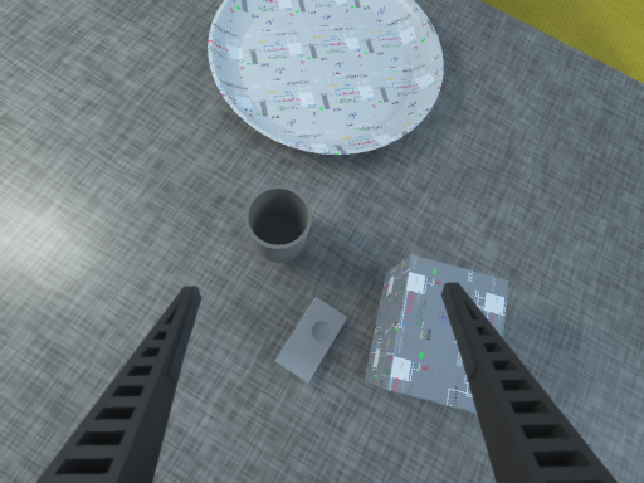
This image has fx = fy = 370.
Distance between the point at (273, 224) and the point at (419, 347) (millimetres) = 182
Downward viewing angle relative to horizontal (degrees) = 73
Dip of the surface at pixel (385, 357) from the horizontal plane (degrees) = 90
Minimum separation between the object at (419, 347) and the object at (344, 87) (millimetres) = 125
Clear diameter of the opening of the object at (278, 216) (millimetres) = 51
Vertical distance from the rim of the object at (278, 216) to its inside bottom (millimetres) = 59
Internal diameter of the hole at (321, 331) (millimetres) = 18
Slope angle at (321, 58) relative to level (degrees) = 0
